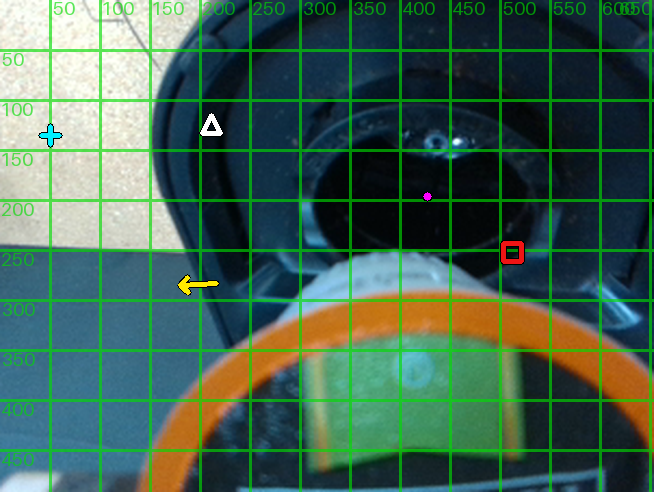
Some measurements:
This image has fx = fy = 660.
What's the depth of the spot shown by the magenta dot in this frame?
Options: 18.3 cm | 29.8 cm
18.3 cm
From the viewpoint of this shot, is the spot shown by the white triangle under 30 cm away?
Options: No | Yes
Yes
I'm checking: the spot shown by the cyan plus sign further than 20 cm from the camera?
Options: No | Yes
Yes
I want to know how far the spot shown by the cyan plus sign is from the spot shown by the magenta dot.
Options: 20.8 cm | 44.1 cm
44.1 cm
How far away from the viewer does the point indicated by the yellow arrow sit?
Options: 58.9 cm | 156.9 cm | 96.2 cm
58.9 cm
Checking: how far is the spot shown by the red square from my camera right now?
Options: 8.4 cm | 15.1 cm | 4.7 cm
15.1 cm
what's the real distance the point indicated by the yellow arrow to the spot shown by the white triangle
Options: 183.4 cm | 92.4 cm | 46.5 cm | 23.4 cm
46.5 cm
